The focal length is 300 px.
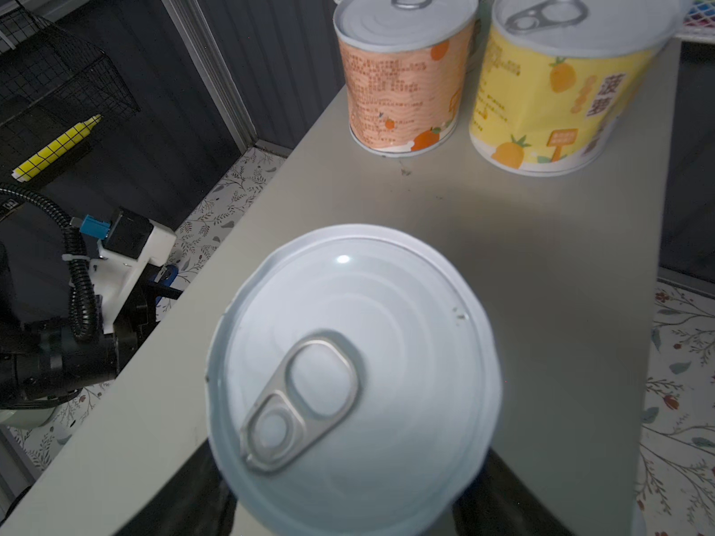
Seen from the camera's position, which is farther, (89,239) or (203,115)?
(203,115)

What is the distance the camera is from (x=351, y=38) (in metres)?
0.152

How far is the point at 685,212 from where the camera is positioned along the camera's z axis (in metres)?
0.438

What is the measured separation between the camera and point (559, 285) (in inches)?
5.63

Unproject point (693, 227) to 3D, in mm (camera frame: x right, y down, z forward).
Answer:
(478, -55, 449)

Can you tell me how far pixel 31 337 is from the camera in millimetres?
211

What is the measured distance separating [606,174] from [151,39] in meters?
0.740

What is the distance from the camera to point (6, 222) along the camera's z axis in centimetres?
46.2

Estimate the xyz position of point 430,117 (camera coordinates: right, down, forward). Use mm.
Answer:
(41, -81, 172)

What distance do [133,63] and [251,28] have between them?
0.750 feet

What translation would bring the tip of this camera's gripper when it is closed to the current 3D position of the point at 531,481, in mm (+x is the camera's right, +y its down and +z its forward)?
(67, 23, 16)

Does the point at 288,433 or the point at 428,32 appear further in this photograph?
the point at 428,32

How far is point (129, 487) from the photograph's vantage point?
0.126m

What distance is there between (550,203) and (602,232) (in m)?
0.027

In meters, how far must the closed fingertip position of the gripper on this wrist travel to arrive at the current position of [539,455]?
0.076

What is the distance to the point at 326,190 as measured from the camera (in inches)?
7.42

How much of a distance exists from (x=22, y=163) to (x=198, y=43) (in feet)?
1.365

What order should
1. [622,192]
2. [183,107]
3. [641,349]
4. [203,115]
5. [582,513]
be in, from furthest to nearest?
[203,115]
[183,107]
[622,192]
[641,349]
[582,513]

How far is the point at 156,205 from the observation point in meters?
0.666

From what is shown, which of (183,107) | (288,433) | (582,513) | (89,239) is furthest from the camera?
(183,107)

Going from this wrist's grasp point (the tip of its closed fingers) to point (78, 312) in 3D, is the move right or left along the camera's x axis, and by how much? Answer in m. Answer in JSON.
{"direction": "left", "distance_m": 0.212}

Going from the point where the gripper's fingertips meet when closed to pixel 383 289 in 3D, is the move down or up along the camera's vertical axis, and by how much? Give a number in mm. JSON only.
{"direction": "up", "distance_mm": 43}

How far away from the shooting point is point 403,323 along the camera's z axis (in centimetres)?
7.7

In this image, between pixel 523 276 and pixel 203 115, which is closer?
pixel 523 276

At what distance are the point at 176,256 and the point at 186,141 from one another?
0.255 meters

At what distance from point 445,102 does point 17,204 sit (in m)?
0.515

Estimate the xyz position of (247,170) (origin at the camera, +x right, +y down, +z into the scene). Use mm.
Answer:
(-273, -225, 728)
